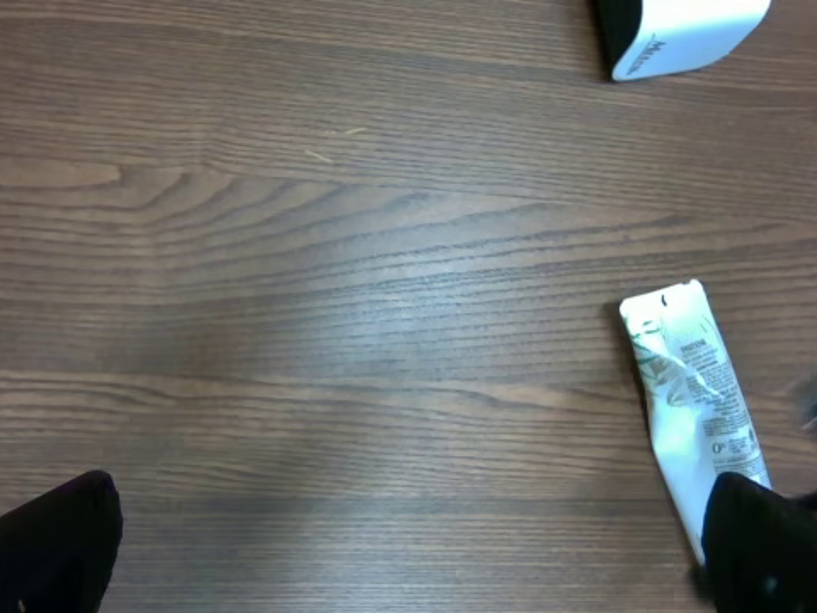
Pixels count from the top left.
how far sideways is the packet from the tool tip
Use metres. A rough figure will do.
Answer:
0.20 m right
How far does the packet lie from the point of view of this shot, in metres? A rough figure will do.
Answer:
roughly 0.37 m
